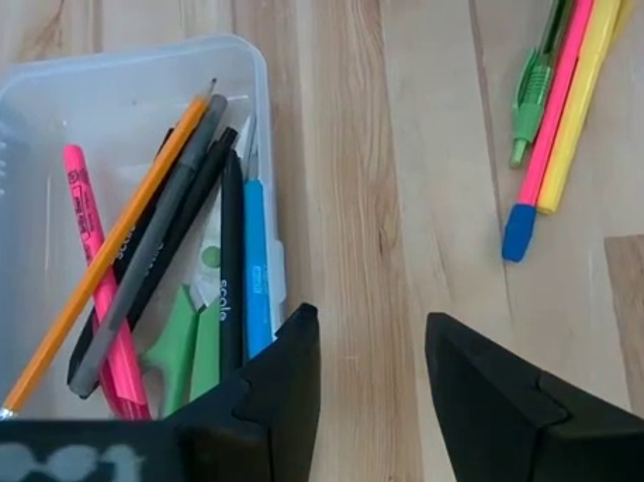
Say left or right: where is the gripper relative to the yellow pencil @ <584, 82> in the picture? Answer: Left
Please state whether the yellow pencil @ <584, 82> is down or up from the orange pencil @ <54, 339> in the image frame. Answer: Up
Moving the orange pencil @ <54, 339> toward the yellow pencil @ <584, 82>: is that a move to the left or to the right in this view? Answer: Right
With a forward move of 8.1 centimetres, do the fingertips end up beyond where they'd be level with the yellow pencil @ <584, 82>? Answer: No
